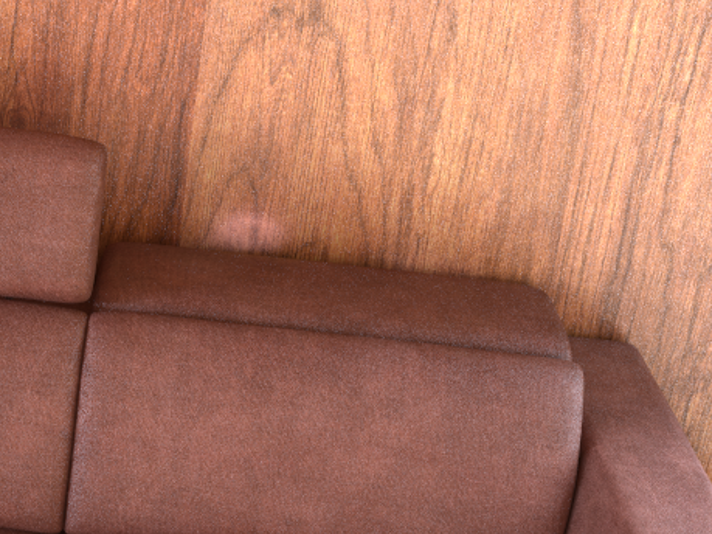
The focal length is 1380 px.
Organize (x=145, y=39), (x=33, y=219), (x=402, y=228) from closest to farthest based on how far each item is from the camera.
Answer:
(x=33, y=219) < (x=145, y=39) < (x=402, y=228)

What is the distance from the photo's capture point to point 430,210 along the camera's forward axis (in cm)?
198

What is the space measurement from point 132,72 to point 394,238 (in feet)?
1.47

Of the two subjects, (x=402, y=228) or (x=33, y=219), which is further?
(x=402, y=228)

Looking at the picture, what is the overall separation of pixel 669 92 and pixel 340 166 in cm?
47

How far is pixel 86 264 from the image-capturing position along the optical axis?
1.71m

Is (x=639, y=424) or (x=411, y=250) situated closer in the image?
(x=639, y=424)

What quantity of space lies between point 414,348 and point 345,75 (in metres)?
0.39

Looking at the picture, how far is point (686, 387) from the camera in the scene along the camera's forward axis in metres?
2.14

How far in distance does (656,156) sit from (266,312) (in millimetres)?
606

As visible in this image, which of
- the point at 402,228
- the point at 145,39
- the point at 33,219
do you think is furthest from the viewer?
the point at 402,228

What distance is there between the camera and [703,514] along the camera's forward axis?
1.70m

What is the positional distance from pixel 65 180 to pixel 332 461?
0.48 meters

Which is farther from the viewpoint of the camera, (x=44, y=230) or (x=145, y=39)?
(x=145, y=39)

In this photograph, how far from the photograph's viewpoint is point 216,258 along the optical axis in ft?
6.28

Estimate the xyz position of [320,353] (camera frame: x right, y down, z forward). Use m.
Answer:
(-0.05, 0.11, 1.76)

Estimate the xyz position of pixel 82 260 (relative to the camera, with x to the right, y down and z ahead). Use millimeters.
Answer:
(-343, -9, 1710)

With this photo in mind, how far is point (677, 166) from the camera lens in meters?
1.98

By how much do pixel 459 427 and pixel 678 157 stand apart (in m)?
0.53

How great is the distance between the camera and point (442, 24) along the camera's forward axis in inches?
73.3

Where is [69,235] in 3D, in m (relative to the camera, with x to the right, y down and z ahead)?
(-0.36, -0.04, 1.70)

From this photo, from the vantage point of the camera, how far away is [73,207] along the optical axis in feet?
5.55

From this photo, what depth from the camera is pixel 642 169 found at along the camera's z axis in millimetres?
1979
